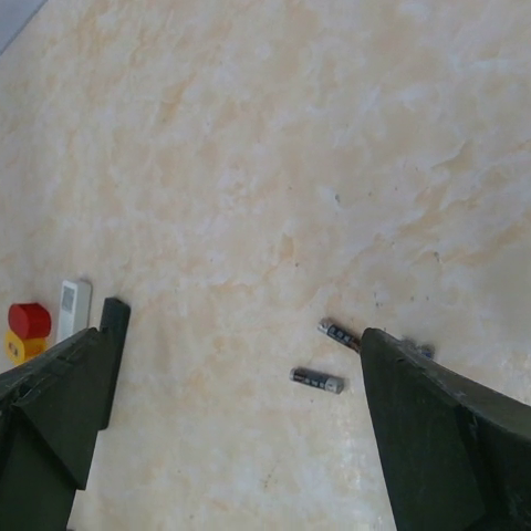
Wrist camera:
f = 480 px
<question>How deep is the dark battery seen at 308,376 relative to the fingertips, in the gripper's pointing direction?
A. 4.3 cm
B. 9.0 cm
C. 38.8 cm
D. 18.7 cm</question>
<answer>B</answer>
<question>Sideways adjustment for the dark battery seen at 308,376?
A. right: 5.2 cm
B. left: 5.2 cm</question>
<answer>A</answer>
